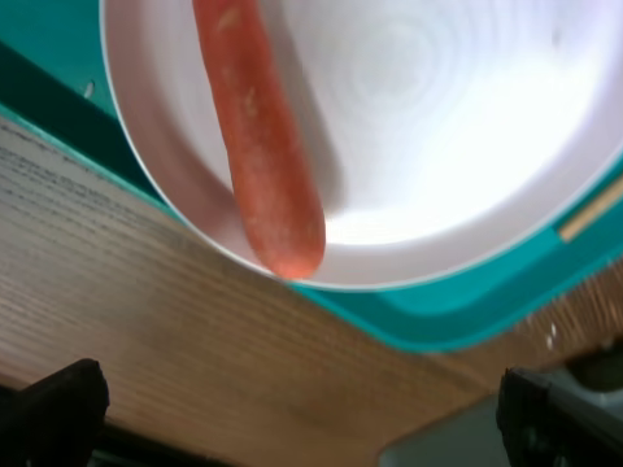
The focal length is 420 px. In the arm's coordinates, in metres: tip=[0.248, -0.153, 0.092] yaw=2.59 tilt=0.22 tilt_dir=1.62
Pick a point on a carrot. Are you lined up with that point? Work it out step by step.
Carrot: pixel (274, 192)
Where the gripper would land: (277, 216)
Offset right in the image ≈ -0.001 m
Offset up in the image ≈ 0.009 m
Image right, in the arm's axes = (cos(yaw), sin(yaw)) = (cos(2.59), sin(2.59)) = (-0.852, 0.524)
Image up, in the arm's axes = (-sin(yaw), cos(yaw)) = (-0.524, -0.852)
Move = offset right × image right + offset up × image up = -0.001 × (-0.852, 0.524) + 0.009 × (-0.524, -0.852) = (-0.004, -0.008) m
New position = tip + move = (0.248, -0.153) + (-0.004, -0.008) = (0.244, -0.161) m
Length of the move = √((-0.004)² + (-0.008)²) = 0.009 m
Lined up (within 0.02 m)? 0.009 < 0.02, so yes
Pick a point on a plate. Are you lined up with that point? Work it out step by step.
Plate: pixel (474, 103)
Where the gripper would land: (277, 216)
Offset right in the image ≈ 0.077 m
Offset up in the image ≈ 0.029 m
Image right, in the arm's axes = (cos(yaw), sin(yaw)) = (cos(2.59), sin(2.59)) = (-0.852, 0.524)
Image up, in the arm's axes = (-sin(yaw), cos(yaw)) = (-0.524, -0.852)
Move = offset right × image right + offset up × image up = 0.077 × (-0.852, 0.524) + 0.029 × (-0.524, -0.852) = (-0.081, 0.016) m
New position = tip + move = (0.248, -0.153) + (-0.081, 0.016) = (0.167, -0.137) m
Length of the move = √((-0.081)² + 0.016²) = 0.083 m
Lined up (within 0.02 m)? 0.083 ≥ 0.02, so no
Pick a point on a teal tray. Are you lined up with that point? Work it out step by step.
Teal tray: pixel (12, 49)
Where the gripper would land: (277, 216)
Offset right in the image ≈ -0.083 m
Offset up in the image ≈ 0.050 m
Image right, in the arm's axes = (cos(yaw), sin(yaw)) = (cos(2.59), sin(2.59)) = (-0.852, 0.524)
Image up, in the arm's axes = (-sin(yaw), cos(yaw)) = (-0.524, -0.852)
Move = offset right × image right + offset up × image up = -0.083 × (-0.852, 0.524) + 0.050 × (-0.524, -0.852) = (0.045, -0.086) m
New position = tip + move = (0.248, -0.153) + (0.045, -0.086) = (0.293, -0.239) m
Length of the move = √(0.045² + (-0.086)²) = 0.097 m
Lined up (within 0.02 m)? 0.097 ≥ 0.02, so no
